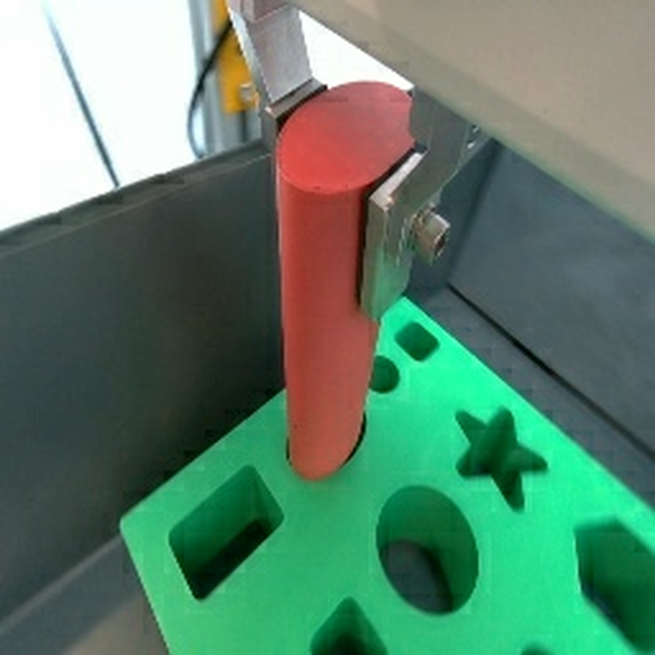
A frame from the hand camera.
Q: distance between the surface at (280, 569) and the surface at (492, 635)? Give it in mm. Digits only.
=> 102
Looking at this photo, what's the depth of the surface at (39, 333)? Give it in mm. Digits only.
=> 200
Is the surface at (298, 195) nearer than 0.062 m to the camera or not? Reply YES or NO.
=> NO
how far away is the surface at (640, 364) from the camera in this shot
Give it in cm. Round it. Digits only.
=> 31
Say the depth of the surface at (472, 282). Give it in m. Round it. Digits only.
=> 0.40
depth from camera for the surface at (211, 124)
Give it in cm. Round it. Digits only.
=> 29
